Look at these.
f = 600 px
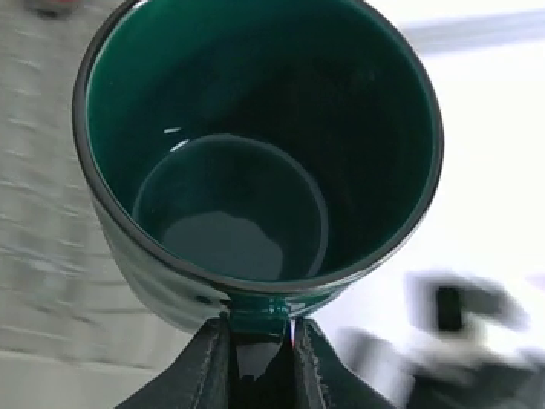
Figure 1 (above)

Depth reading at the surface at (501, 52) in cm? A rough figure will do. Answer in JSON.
{"value_cm": 91}
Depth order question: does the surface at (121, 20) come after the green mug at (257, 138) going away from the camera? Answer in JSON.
{"value": false}
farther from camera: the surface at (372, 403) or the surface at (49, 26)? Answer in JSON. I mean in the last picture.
{"value": "surface at (49, 26)"}
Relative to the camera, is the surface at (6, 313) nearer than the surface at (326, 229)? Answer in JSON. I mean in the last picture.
{"value": false}
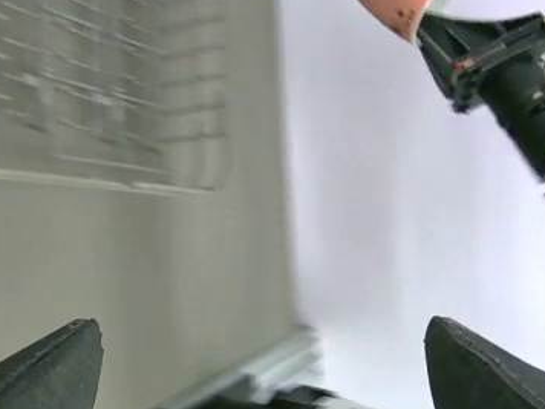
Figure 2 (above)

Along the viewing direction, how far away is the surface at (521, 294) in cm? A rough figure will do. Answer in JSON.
{"value_cm": 83}
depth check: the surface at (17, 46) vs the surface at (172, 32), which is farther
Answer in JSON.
{"value": "surface at (172, 32)"}
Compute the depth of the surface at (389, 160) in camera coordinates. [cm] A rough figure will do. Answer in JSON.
{"value_cm": 91}
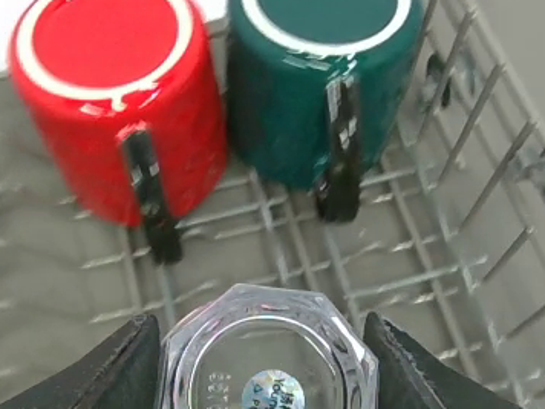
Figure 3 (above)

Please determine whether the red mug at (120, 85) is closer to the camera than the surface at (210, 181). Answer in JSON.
{"value": true}
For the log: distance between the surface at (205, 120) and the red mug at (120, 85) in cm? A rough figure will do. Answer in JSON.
{"value_cm": 5}
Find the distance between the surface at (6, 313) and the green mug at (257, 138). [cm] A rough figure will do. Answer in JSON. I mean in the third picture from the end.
{"value_cm": 39}
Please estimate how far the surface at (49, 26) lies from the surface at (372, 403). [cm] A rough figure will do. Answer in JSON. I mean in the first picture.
{"value_cm": 58}
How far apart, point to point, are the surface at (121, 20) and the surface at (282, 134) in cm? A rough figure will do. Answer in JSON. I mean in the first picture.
{"value_cm": 6}
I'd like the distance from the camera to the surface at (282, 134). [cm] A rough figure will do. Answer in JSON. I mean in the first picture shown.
{"value_cm": 18}
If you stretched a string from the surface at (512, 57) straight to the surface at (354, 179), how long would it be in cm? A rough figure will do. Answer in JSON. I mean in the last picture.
{"value_cm": 18}
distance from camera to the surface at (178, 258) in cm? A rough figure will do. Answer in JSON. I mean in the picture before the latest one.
{"value_cm": 68}
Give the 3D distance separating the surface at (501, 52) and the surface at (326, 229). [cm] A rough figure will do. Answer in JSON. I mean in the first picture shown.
{"value_cm": 83}
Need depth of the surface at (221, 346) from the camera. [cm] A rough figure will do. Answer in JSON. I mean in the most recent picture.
{"value_cm": 14}
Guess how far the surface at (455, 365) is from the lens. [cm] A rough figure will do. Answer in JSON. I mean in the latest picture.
{"value_cm": 27}
